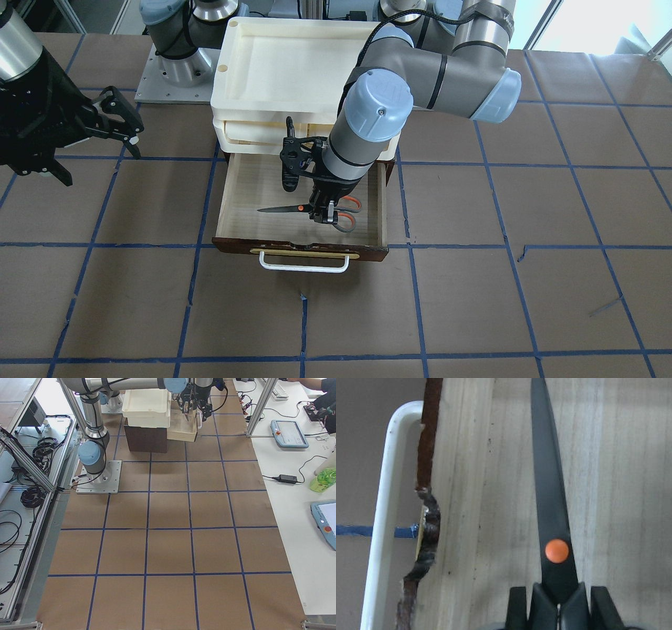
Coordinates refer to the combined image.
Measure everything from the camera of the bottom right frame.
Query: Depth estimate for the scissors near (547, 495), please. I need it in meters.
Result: Estimated at 0.156 m.
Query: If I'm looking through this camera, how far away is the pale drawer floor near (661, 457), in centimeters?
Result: About 21.4 cm.
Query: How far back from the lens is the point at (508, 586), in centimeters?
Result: Around 21.8 cm.
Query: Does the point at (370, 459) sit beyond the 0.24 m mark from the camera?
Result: yes
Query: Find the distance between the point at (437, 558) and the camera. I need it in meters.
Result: 0.172 m or so.
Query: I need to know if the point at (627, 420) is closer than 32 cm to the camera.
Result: yes
